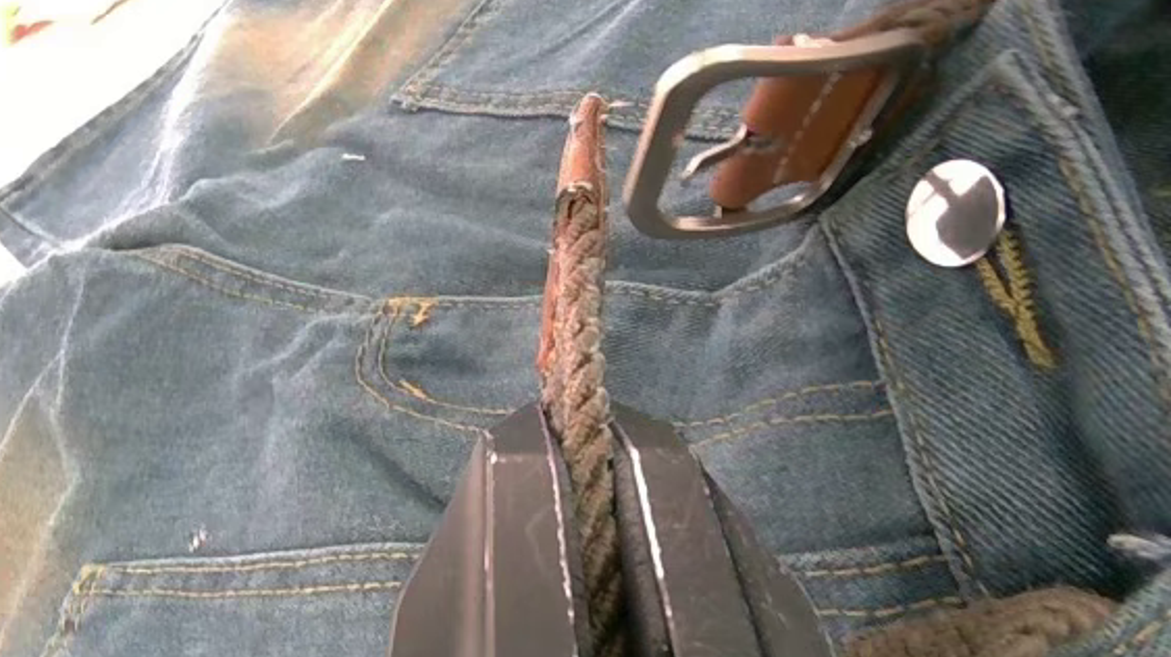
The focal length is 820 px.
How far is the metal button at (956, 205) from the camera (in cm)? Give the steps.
Real size ≈ 1.5 cm
Edges: (956, 161), (956, 265)
Size in pixels = 265 − 161 = 104 px
Depth = focal length × real size / size in pixels = 820 × 1.5 / 104 = 11.8 cm
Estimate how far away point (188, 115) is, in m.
0.351
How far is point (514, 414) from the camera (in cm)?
8.3
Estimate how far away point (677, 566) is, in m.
0.066
